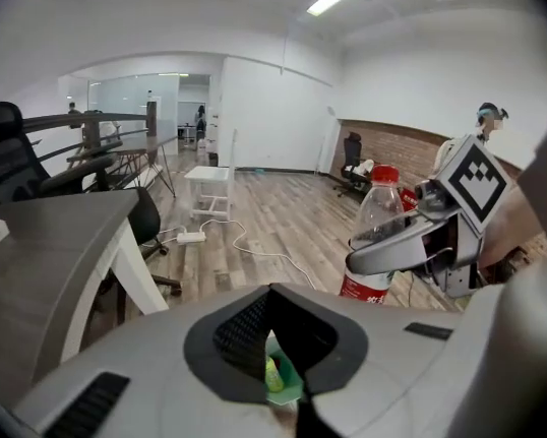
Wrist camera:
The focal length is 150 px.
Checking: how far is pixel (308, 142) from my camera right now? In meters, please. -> 3.100
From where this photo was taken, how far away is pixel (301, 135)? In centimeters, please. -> 295.5
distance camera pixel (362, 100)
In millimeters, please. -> 2268
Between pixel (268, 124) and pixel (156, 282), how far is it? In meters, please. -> 2.949
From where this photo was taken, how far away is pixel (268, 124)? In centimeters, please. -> 262.1
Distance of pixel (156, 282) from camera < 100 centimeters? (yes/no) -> yes
